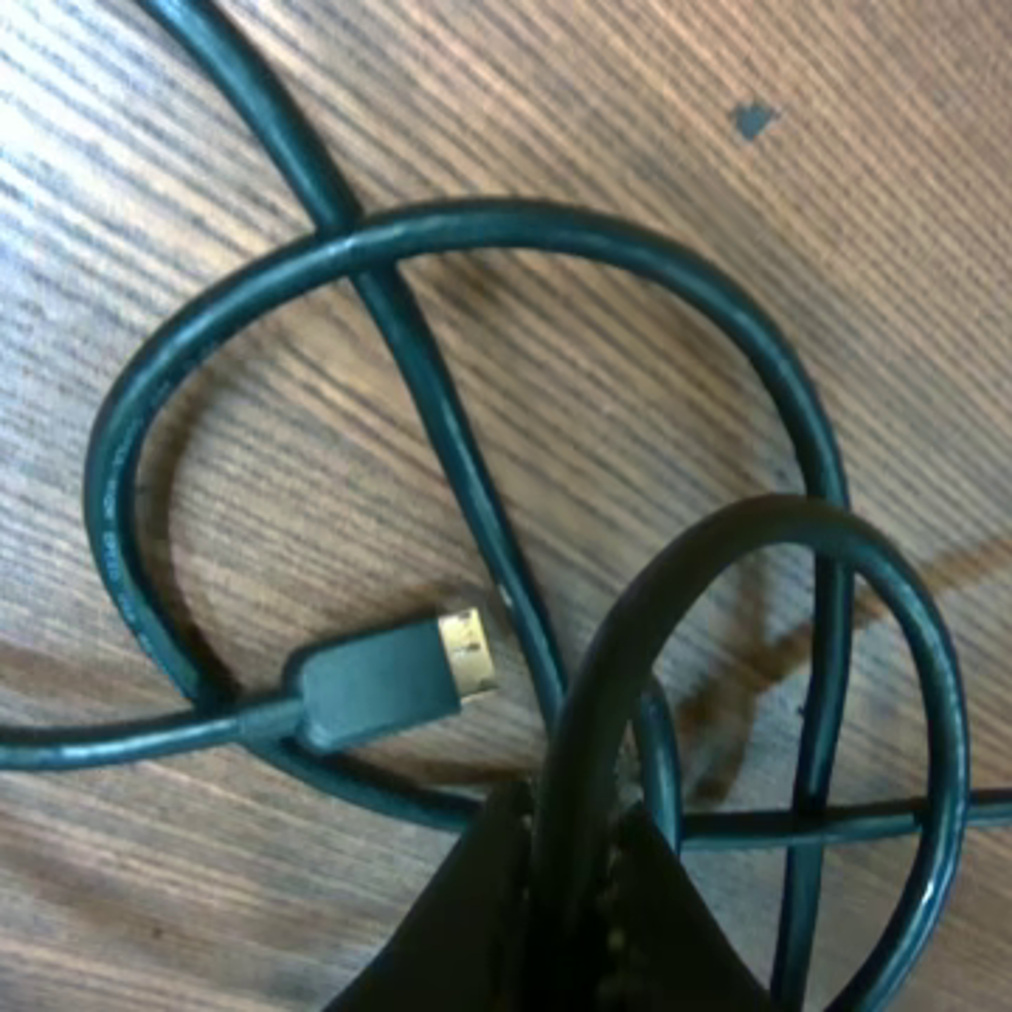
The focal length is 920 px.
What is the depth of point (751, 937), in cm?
17.1
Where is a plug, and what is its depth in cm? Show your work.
Pixel: (383, 678)
Opposite edges: (304, 704), (490, 649)
Span in the image = √((490 - 304)² + (704 - 649)²) = 194 px
Physical span ≈ 2.6 cm
Distance from the camera = focal length × physical span / span in the image = 920 × 2.6 / 194 = 12.3 cm
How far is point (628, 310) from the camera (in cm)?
12.5
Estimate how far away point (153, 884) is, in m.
0.136
